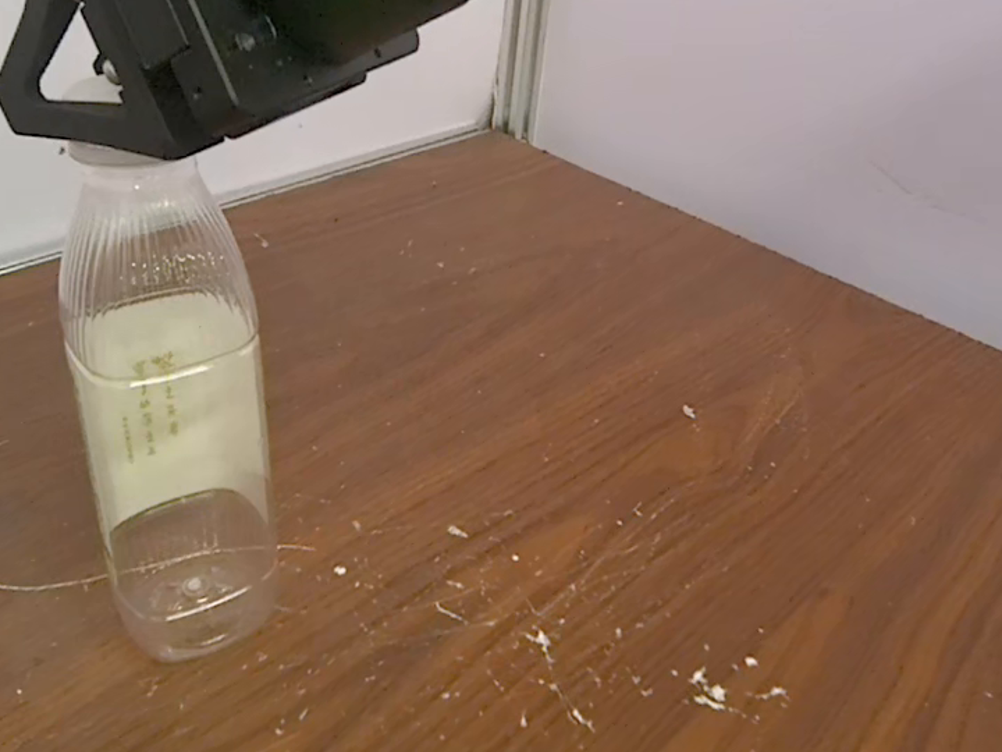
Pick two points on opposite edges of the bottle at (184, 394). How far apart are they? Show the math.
Real size ≈ 5.9 cm
Opposite edges: (78, 407), (260, 386)
Apparent size = sqrt((260 - 78)^2 + (407 - 386)^2) = 183 px
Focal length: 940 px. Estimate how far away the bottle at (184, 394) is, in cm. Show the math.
Depth = focal length * real size / apparent size = 940 * 5.9 / 183 = 30.3 cm
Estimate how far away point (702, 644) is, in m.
0.39
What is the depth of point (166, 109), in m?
0.23
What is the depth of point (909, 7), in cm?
63.8
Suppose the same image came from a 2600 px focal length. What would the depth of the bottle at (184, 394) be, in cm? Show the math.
Depth = focal length * real size / apparent size = 2600 * 5.9 / 183 = 83.8 cm
